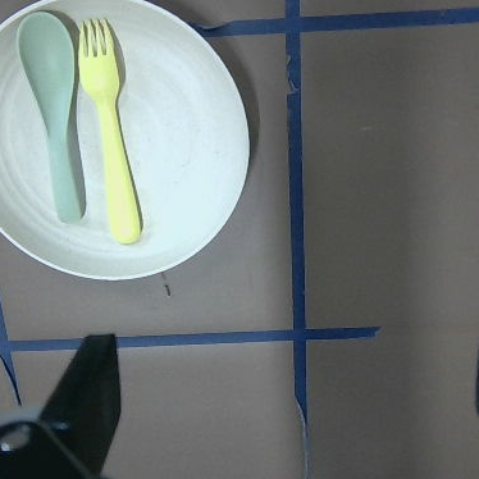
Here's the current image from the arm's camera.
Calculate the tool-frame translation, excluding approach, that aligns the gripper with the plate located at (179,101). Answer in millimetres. 69 mm left, 53 mm up
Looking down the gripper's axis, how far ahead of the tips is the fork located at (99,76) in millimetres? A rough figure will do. 256 mm
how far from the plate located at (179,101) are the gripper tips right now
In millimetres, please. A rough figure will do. 286 mm
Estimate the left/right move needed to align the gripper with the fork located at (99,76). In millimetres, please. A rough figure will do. 120 mm left
